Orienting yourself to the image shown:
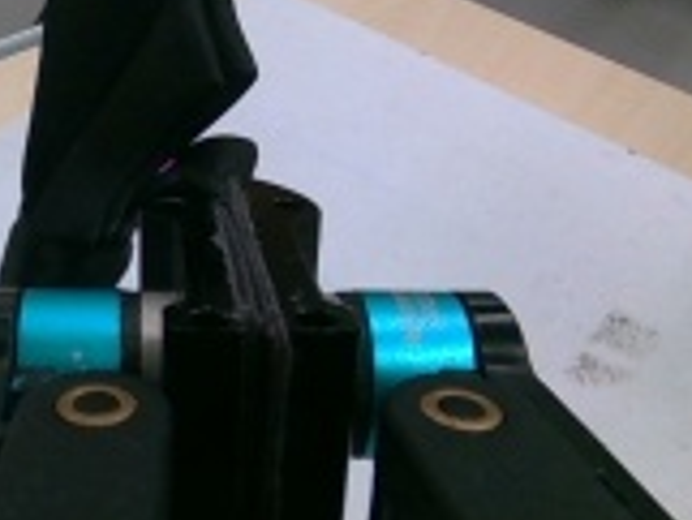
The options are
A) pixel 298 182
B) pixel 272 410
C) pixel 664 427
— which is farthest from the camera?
pixel 298 182

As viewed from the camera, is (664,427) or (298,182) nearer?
(664,427)

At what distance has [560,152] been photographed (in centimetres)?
53.4

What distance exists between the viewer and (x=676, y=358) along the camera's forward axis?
0.45 m

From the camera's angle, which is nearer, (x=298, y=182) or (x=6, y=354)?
(x=6, y=354)

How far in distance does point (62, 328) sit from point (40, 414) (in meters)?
0.02

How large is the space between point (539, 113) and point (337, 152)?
0.13 meters

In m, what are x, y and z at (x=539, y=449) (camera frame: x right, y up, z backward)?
(0.013, -0.013, -0.072)

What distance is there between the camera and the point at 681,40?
194.9cm

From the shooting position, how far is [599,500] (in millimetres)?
67

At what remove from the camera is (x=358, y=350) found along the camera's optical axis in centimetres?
8.6

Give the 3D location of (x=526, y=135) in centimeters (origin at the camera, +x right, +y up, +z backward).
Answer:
(9.4, 6.8, -53.8)

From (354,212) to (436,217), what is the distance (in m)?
0.04

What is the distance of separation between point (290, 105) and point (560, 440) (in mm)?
453

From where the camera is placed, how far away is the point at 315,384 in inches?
3.25

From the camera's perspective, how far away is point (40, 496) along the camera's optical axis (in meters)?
0.06

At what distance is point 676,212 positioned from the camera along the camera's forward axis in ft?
1.70

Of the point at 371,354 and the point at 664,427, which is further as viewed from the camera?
the point at 664,427

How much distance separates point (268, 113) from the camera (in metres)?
0.50

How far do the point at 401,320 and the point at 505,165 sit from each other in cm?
43.6

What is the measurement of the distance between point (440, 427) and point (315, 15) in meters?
0.53

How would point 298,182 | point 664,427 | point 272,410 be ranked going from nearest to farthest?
point 272,410, point 664,427, point 298,182

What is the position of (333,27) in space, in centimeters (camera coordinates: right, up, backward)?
(-0.9, 14.2, -57.5)
